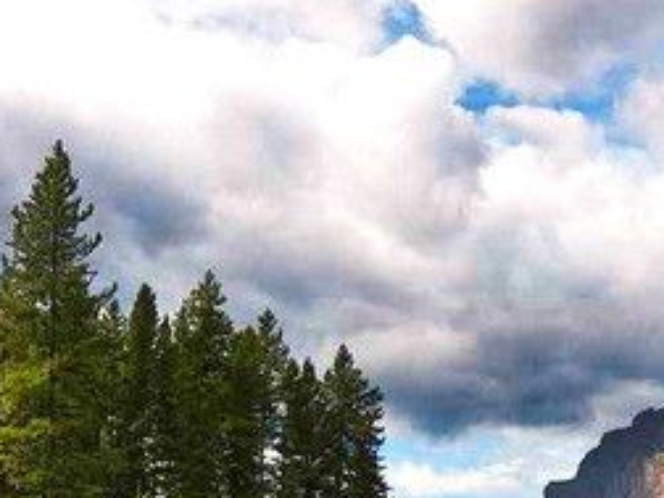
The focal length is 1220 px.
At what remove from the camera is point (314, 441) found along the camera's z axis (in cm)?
5875

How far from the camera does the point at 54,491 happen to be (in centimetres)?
3983

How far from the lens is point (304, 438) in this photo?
192 feet

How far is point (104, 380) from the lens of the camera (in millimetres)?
42782

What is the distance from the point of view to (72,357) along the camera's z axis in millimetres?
40733

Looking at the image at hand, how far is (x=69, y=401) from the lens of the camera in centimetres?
4021

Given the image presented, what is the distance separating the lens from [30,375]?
4009 cm
